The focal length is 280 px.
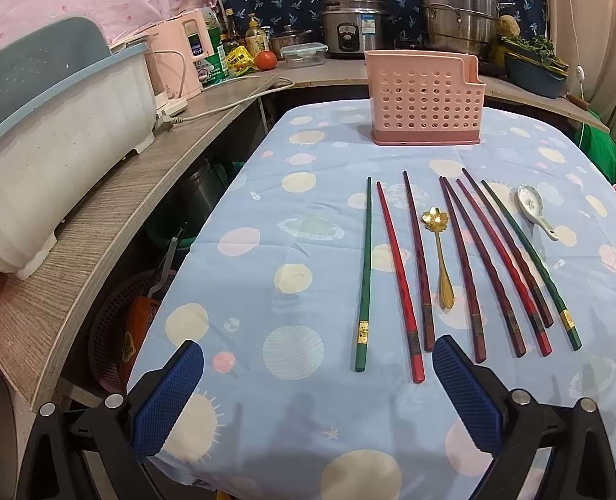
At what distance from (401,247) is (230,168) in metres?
0.572

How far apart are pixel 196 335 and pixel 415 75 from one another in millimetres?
414

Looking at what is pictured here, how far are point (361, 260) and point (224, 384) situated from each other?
161mm

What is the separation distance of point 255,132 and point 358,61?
0.438 m

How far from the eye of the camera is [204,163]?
590mm

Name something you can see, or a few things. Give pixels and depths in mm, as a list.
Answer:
- pink holder (427, 103): 344 mm

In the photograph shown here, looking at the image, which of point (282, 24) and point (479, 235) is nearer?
point (479, 235)

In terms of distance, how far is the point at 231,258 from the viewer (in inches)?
11.20

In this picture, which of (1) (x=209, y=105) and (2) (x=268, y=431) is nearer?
(2) (x=268, y=431)

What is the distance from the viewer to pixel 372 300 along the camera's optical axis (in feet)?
0.742

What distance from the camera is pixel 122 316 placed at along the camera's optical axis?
51.3cm

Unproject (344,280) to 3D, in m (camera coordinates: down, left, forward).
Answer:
(0.027, -0.032, 0.245)

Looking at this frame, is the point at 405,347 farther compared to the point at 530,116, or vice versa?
the point at 530,116

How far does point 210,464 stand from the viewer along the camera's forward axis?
5.84 inches

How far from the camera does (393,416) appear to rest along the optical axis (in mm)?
160

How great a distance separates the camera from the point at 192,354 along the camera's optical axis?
0.101m

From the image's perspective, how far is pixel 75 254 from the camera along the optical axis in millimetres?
232

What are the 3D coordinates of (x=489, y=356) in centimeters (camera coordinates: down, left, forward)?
(8.1, -13.8, 17.1)
